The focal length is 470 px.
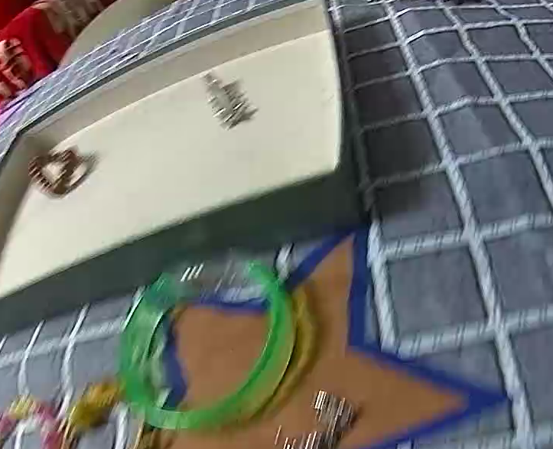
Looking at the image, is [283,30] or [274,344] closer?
[274,344]

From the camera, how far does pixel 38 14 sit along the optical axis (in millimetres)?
933

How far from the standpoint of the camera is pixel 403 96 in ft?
0.811

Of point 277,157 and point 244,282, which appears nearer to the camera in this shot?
point 244,282

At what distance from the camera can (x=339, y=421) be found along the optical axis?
5.74 inches

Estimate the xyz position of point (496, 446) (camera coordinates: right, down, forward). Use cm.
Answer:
(6.7, 6.5, 12.0)

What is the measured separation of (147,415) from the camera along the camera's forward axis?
0.572ft

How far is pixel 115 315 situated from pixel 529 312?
0.186 meters

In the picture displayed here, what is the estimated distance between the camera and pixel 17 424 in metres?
0.210

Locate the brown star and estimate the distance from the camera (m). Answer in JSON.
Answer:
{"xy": [397, 389], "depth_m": 0.145}

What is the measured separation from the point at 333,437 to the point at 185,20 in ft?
1.554

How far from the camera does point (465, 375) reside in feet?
0.457

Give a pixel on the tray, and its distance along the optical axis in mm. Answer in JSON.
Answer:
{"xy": [115, 281], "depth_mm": 220}

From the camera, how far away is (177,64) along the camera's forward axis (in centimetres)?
35.7

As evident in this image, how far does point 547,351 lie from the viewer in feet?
0.435

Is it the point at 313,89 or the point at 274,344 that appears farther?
the point at 313,89

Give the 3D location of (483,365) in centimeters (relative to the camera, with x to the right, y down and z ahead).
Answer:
(6.8, 4.4, 13.9)

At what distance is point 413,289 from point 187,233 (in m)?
0.095

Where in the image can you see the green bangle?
[208,345]

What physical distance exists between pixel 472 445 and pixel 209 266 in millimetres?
135
